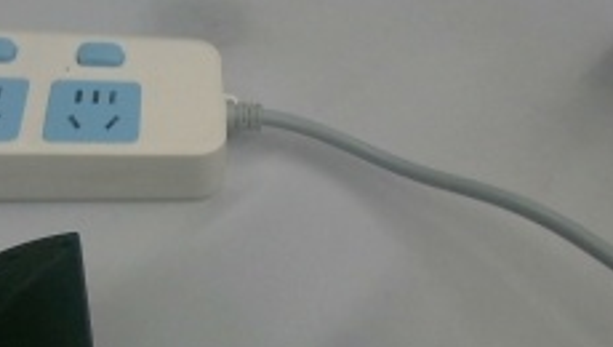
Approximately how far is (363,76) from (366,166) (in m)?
0.064

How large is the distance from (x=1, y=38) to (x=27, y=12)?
2.88 inches

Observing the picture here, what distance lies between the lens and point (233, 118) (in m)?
0.253

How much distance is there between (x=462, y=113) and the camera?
0.309 m

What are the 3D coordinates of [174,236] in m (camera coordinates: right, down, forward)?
(-0.053, 0.025, 0.232)

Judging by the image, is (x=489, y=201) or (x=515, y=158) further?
(x=515, y=158)

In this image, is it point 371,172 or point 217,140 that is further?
point 371,172

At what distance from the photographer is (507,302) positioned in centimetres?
23.6

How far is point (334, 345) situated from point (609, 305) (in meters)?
0.124

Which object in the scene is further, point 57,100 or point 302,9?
point 302,9

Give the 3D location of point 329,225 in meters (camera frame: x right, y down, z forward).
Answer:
(0.010, 0.022, 0.247)

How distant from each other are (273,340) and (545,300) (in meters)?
0.118

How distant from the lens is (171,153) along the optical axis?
8.72 inches

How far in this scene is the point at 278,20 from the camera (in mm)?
335

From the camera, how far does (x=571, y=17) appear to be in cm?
38.9

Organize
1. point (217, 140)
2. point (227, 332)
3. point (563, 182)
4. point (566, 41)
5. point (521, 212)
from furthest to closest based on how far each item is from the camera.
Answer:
point (566, 41)
point (563, 182)
point (521, 212)
point (217, 140)
point (227, 332)

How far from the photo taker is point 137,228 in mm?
232

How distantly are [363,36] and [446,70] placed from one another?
51mm

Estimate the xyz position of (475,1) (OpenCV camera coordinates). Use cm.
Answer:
(11.1, -11.2, 38.3)

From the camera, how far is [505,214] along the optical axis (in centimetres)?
26.7

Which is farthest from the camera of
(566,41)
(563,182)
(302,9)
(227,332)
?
(566,41)

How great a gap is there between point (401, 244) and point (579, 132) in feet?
0.455

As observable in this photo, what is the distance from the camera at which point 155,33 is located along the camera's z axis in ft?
1.019
